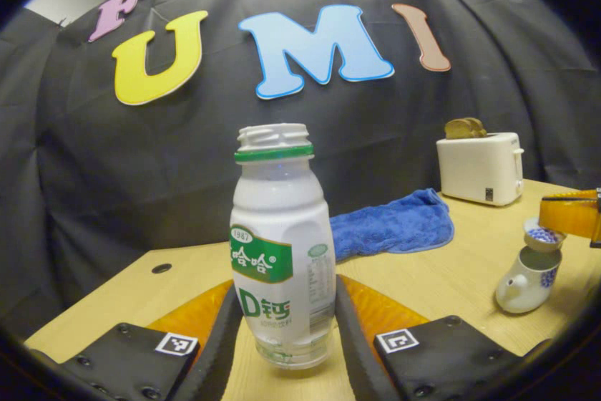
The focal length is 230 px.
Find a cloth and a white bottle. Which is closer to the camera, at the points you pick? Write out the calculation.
Cloth: at (406, 226), depth ≈ 39.3 cm
White bottle: at (282, 249), depth ≈ 9.3 cm
Compare the depths: 9.3 < 39.3
Closer: white bottle
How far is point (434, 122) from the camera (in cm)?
53.1
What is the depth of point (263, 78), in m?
0.510
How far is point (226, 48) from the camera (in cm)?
49.9
